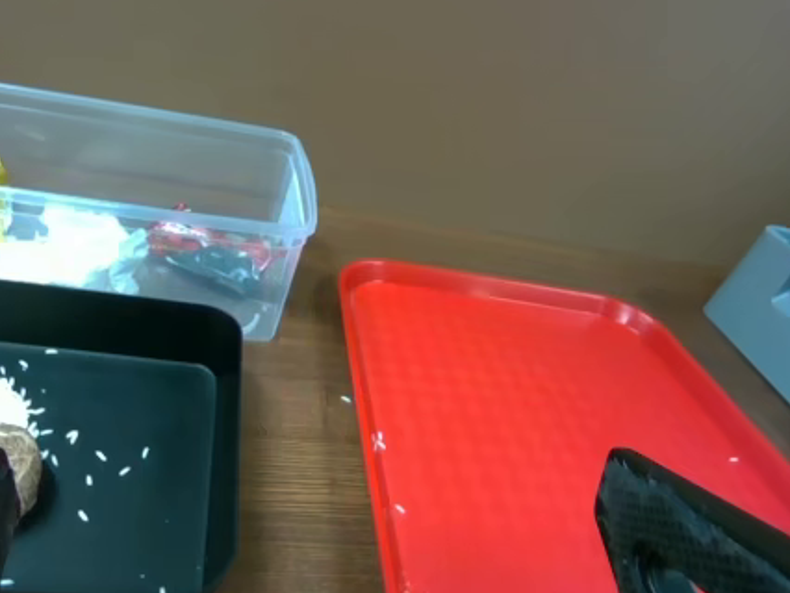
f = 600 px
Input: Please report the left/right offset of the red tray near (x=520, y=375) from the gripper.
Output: It's 15.5 cm to the right.
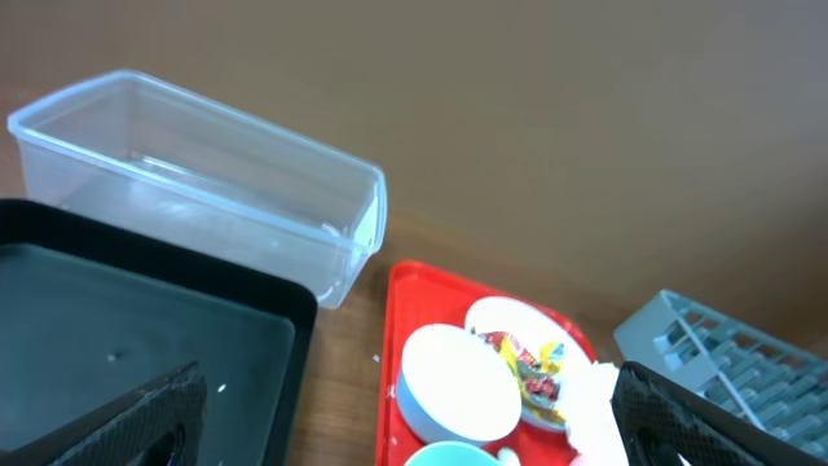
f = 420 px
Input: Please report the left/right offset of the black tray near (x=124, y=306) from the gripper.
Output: It's 23.6 cm to the left.
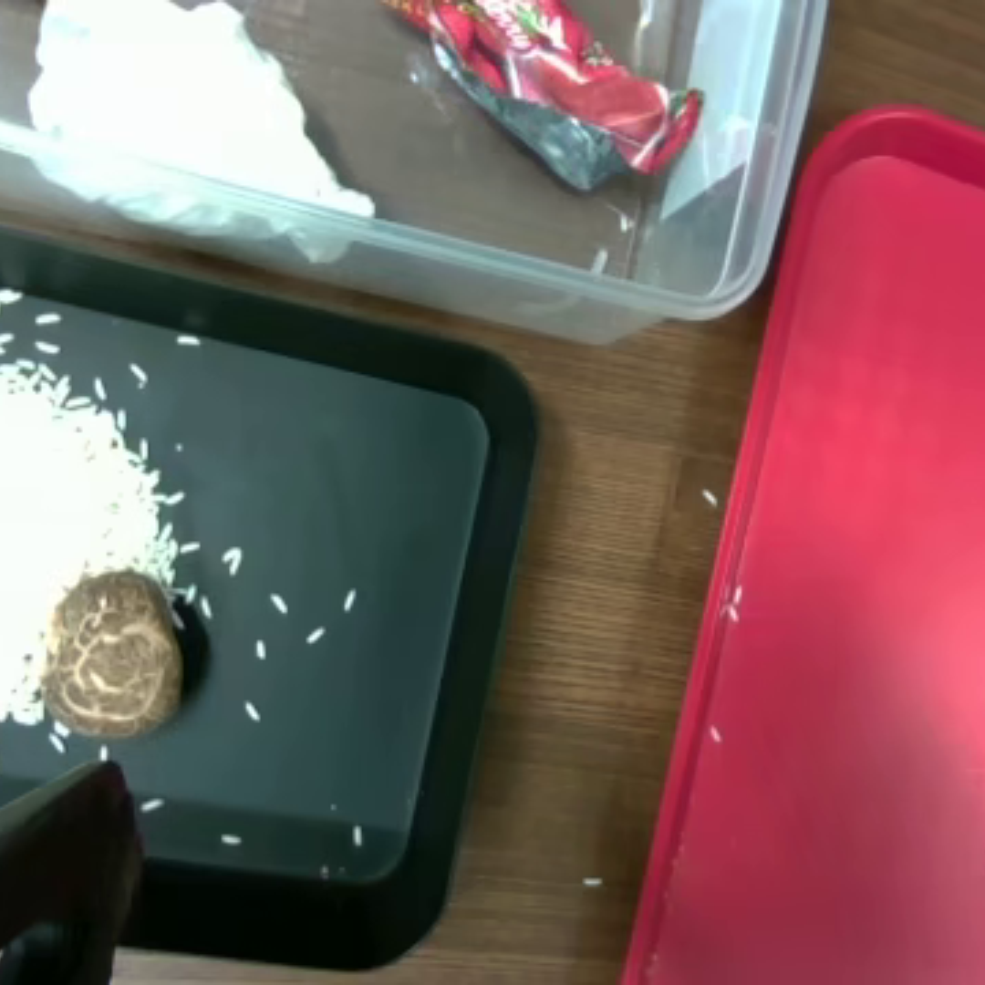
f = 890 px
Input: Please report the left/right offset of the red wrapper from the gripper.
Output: It's 1.1 cm to the right.
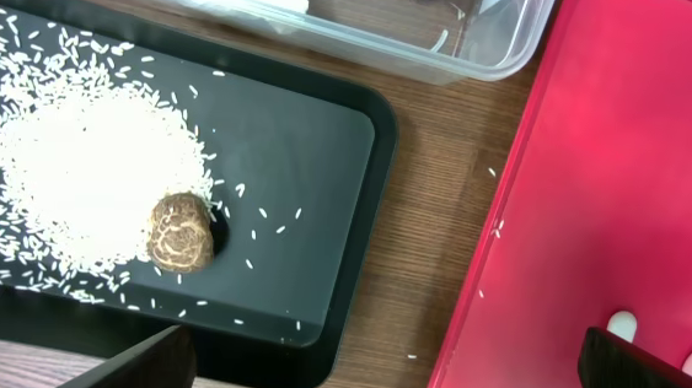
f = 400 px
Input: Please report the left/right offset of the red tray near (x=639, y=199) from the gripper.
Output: It's 18.1 cm to the right.
